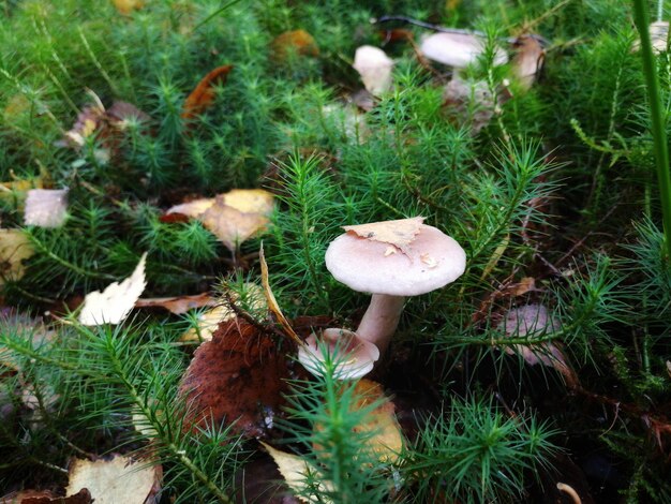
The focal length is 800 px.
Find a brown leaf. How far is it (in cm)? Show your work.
Location: (235, 381)
Endpoints: (213, 426), (258, 331)
Size in the image = √((258 − 213)² + (426 − 331)²) = 105 px
Actual size ≈ 3.8 cm
Depth = focal length × actual size ÷ size in the image = 800 × 3.8 ÷ 105 = 29.0 cm
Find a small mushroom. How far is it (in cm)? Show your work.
Location: (392, 268)
Endpoints: (351, 287), (453, 239)
Size in the image = √((453 − 351)² + (287 − 239)²) = 113 px
Actual size ≈ 3.7 cm
Depth = focal length × actual size ÷ size in the image = 800 × 3.7 ÷ 113 = 26.2 cm
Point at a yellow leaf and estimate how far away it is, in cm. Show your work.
Location: (390, 232)
Endpoints: (343, 228), (418, 232)
Size in the image = √((418 − 343)² + (232 − 228)²) = 75 px
Actual size ≈ 2.5 cm
Depth = focal length × actual size ÷ size in the image = 800 × 2.5 ÷ 75 = 26.7 cm
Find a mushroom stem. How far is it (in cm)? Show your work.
Location: (381, 320)
Endpoints: (371, 342), (391, 296)
Size in the image = √((391 − 371)² + (342 − 296)²) = 50 px
Actual size ≈ 1.8 cm
Depth = focal length × actual size ÷ size in the image = 800 × 1.8 ÷ 50 = 28.8 cm
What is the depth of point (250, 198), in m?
0.37
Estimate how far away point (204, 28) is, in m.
0.43
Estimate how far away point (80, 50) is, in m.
0.43
